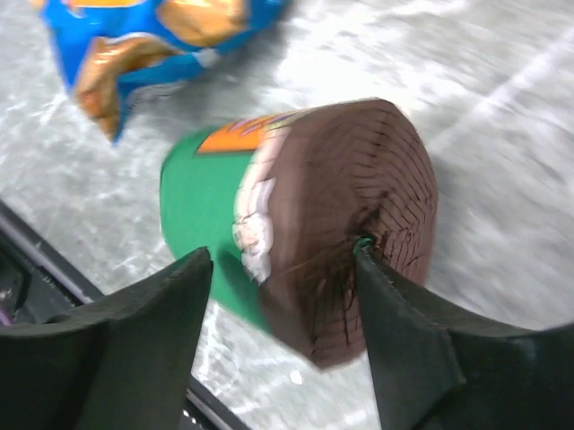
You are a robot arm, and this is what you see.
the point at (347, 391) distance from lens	26.6 centimetres.
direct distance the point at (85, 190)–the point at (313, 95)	26.2 centimetres.
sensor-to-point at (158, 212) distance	32.5 centimetres.
